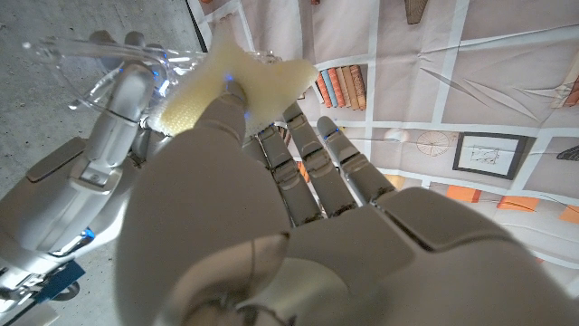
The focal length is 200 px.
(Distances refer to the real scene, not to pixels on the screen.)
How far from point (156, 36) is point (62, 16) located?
0.219 m

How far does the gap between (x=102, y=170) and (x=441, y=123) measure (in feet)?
1.954

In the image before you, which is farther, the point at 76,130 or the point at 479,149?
the point at 76,130

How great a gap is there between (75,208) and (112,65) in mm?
81

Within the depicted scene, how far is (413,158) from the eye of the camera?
542 mm

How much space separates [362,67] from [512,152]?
35.9 cm

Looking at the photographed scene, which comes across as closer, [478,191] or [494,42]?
[494,42]

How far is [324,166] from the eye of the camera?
12.2 cm

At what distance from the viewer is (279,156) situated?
132mm

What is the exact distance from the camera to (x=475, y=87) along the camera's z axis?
0.407m

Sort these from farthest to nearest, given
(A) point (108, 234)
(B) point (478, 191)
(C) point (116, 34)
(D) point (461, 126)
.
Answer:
(C) point (116, 34) > (B) point (478, 191) > (D) point (461, 126) > (A) point (108, 234)

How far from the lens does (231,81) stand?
12.1 centimetres

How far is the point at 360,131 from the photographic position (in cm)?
58.3

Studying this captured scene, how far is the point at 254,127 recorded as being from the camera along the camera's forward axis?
0.132 m

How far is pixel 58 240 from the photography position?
123 mm

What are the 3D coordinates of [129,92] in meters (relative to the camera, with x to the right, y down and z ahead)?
(-0.091, -0.041, 0.118)

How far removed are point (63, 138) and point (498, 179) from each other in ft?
3.532

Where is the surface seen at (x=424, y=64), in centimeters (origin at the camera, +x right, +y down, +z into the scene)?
(29.8, -20.3, 43.0)

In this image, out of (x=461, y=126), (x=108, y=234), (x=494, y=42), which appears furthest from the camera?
(x=461, y=126)

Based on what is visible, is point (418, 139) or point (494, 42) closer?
point (494, 42)

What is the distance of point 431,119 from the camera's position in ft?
1.562

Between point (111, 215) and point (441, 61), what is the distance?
57.6 cm

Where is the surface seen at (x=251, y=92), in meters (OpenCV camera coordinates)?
(-0.020, -0.043, 0.124)
